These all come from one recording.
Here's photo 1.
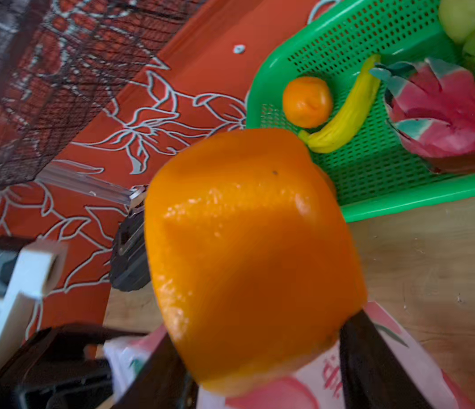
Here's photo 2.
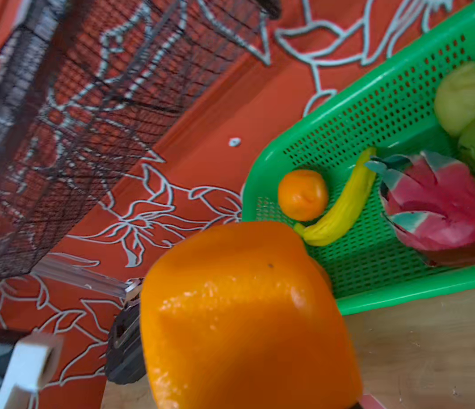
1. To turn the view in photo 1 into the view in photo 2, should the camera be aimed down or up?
up
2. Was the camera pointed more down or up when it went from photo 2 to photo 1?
down
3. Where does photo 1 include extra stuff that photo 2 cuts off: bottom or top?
bottom
